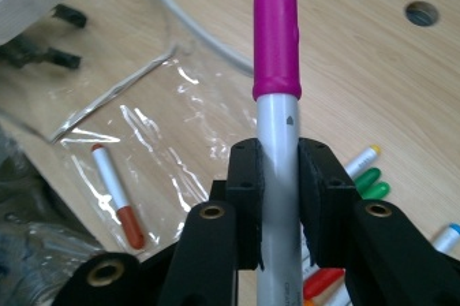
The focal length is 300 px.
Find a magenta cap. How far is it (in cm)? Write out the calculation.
Location: (277, 40)
Edge pixels: (254, 39), (298, 39)
Size in the image = 298 - 254 = 44 px
Physical size: about 1.8 cm
Distance = focal length * physical size / size in the image = 300 * 1.8 / 44 = 12.3 cm
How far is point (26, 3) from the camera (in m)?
0.244
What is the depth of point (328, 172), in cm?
8.1
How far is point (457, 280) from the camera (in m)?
0.050
